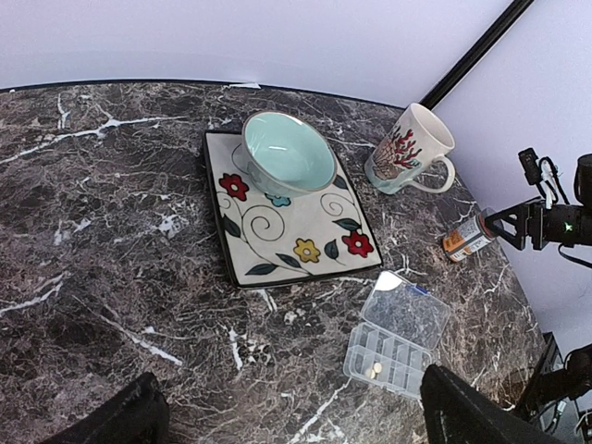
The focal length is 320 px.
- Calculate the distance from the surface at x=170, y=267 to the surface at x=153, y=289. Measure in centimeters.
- Best guess: 3.0 centimeters.
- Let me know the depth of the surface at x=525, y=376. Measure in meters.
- The camera is 0.457 meters from the surface at x=525, y=376.
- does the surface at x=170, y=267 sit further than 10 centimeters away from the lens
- Yes.
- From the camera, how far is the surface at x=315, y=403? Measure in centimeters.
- It's roughly 28.3 centimeters from the lens.
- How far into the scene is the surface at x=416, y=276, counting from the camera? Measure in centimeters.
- The camera is 44.9 centimeters from the surface at x=416, y=276.
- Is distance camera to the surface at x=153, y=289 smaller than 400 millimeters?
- Yes.
